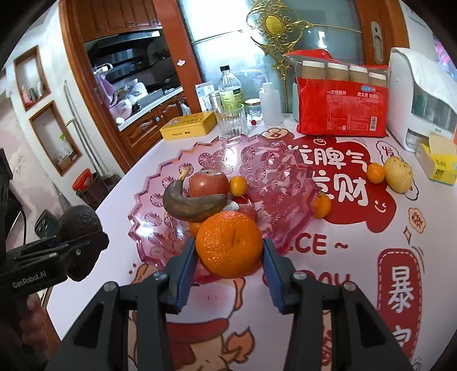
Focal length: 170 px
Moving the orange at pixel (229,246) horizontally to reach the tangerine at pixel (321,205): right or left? right
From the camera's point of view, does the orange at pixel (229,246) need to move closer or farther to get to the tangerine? farther
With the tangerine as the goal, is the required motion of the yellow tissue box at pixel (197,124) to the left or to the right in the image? right
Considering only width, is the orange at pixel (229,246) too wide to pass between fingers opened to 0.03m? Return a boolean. True
